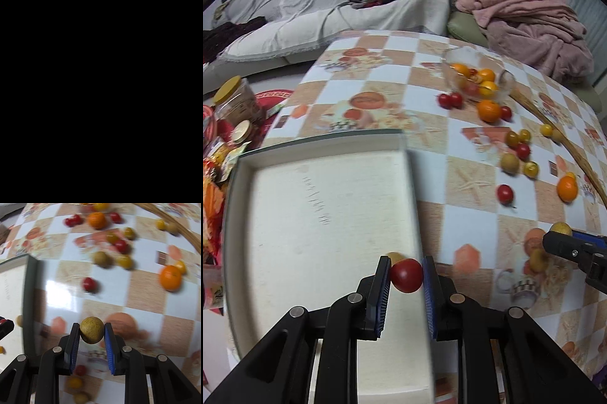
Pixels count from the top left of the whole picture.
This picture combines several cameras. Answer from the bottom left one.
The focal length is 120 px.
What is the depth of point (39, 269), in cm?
23.0
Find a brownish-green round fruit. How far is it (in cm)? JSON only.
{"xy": [92, 332], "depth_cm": 10.5}
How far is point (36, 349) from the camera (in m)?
0.205
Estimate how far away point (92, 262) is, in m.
0.202
